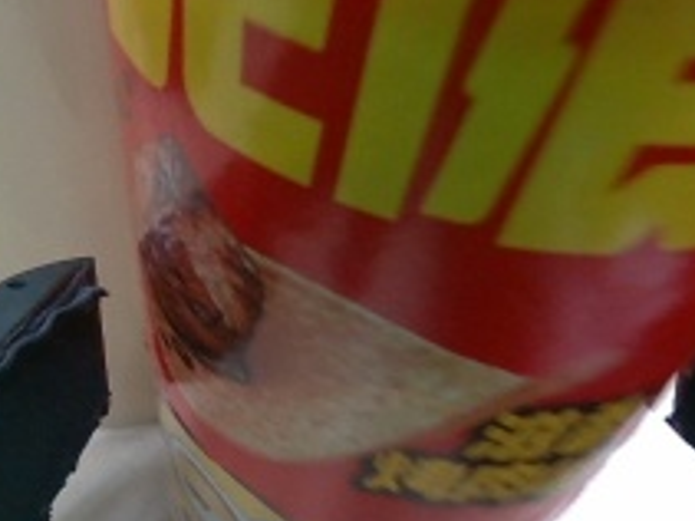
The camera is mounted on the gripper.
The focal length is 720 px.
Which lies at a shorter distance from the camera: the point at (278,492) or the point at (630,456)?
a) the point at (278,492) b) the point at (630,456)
a

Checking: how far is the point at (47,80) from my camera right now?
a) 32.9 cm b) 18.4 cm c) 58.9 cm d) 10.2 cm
d

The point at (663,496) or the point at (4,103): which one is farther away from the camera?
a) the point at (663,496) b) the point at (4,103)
a

